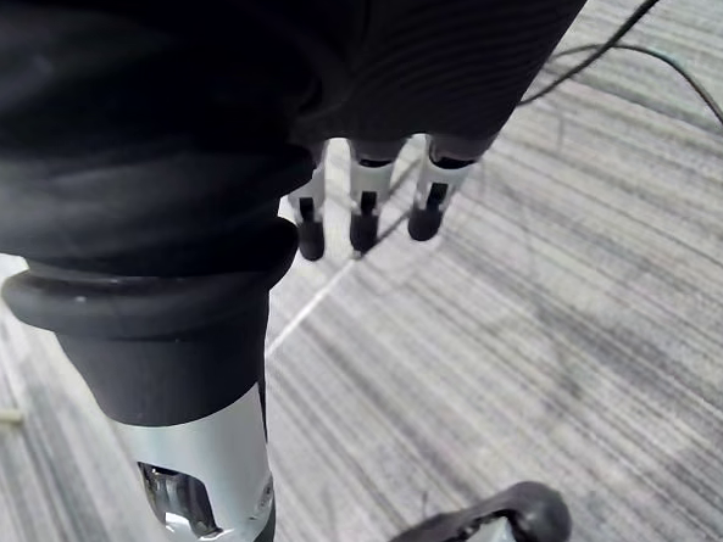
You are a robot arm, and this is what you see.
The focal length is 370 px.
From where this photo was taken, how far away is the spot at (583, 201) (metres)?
0.434 m
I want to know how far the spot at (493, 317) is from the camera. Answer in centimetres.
41.6 cm
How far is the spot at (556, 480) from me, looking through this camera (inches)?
13.6 in
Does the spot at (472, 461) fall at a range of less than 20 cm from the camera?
no
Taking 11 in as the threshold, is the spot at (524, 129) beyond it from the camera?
yes
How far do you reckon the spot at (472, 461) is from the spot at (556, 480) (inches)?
3.0 in
